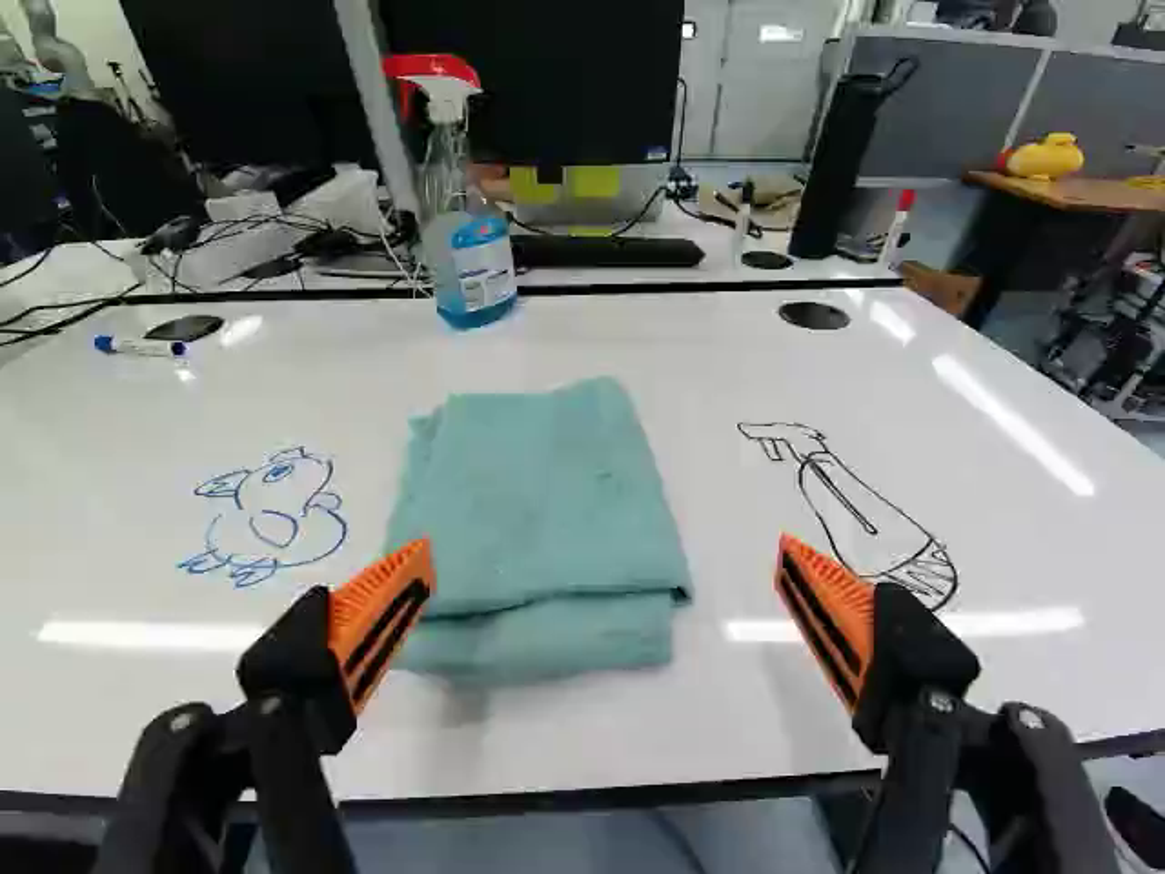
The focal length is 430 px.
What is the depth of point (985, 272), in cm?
182.0
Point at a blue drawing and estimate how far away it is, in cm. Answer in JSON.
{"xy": [275, 528], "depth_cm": 30.5}
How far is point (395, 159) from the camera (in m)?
0.490
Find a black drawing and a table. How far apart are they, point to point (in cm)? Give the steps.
Black drawing: at (865, 519), depth ≈ 30.9 cm
Table: at (110, 712), depth ≈ 21.1 cm
Offset in the image plane ≈ 44.9 cm
Depth offset = 30.9 − 21.1 = 9.8 cm
Distance = √(offset in the image plane² + depth offset²) = √(44.9² + 9.8²) = 46.0 cm
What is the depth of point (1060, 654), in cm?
23.3
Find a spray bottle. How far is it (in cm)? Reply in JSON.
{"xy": [477, 208], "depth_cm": 50.2}
